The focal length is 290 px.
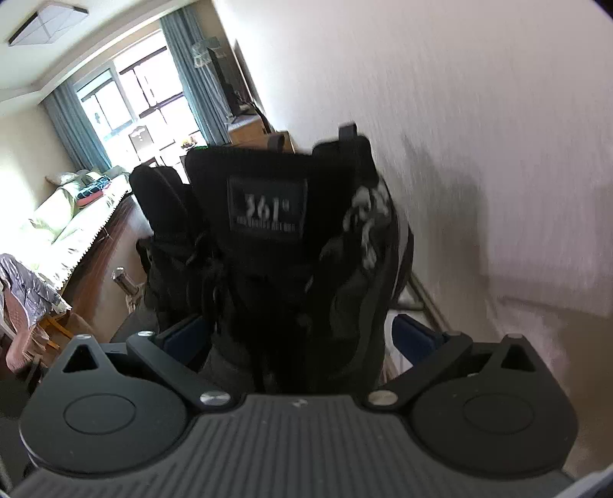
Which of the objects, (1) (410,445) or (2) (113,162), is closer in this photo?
(1) (410,445)

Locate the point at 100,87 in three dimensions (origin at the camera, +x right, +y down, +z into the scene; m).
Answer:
(-3.678, -2.946, 3.511)

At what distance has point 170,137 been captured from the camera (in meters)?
4.264

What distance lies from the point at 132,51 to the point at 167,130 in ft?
5.649

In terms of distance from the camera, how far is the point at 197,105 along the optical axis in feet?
12.369

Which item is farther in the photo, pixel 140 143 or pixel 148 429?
pixel 140 143

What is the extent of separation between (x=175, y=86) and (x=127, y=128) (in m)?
1.166

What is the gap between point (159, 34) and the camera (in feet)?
10.689

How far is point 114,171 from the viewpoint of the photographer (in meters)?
4.051

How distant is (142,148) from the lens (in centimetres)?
421.1

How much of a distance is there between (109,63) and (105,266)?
146.15 inches

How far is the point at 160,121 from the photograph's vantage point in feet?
13.427

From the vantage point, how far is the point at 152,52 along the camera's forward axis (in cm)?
343.6

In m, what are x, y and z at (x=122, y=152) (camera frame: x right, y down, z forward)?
(-3.304, -1.788, 4.200)

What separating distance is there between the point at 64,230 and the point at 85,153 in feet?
6.574

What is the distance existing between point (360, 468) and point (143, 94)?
5.411 meters

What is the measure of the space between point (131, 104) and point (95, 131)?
0.885m

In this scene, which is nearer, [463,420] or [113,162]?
[463,420]

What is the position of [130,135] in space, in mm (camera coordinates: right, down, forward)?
(-3053, -2042, 4050)

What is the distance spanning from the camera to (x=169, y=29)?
3059mm

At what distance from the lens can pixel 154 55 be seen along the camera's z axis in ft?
11.372
